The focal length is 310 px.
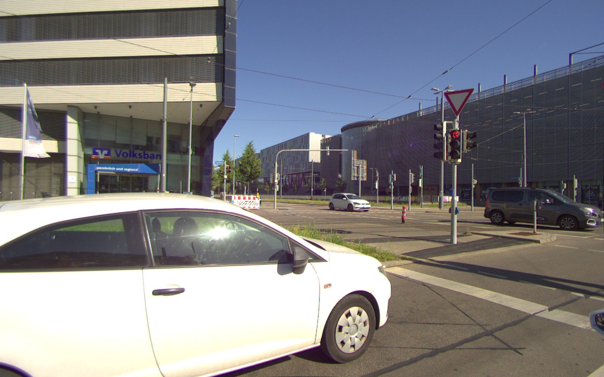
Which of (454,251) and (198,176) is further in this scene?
(198,176)

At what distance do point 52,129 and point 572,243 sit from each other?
121ft

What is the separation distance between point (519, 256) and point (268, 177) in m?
22.5

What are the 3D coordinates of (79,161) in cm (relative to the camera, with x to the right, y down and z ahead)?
(-2047, -251, 2816)

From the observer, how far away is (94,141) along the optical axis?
2910 centimetres

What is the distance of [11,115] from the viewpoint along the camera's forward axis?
2727 centimetres

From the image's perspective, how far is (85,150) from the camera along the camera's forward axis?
2902 cm

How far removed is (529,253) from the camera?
7.51 meters

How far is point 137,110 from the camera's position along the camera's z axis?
2872 centimetres

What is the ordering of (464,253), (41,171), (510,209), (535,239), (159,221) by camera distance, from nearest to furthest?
(159,221) < (464,253) < (535,239) < (510,209) < (41,171)

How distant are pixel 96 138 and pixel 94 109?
8.46 ft

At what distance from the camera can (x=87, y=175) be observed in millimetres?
26947

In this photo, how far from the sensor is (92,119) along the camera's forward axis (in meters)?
29.4

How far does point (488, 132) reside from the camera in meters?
69.3

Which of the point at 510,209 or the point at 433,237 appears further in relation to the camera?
the point at 510,209

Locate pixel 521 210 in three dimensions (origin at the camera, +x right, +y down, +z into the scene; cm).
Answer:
(1017, 92, 1453)

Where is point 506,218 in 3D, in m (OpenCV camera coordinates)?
(9.86, 1.30, 15.08)

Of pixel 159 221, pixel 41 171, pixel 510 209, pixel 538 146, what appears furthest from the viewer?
pixel 538 146

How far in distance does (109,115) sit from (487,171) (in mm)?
66821

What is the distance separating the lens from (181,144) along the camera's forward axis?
108 ft

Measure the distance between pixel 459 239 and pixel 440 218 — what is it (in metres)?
8.77

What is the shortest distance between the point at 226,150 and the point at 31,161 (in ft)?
70.5

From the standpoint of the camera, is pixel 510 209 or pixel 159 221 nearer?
pixel 159 221
